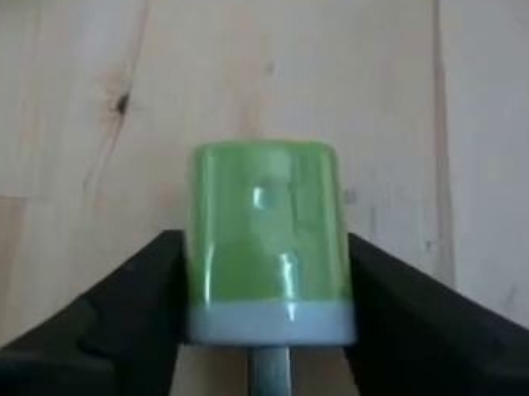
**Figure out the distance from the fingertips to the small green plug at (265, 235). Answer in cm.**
2.6

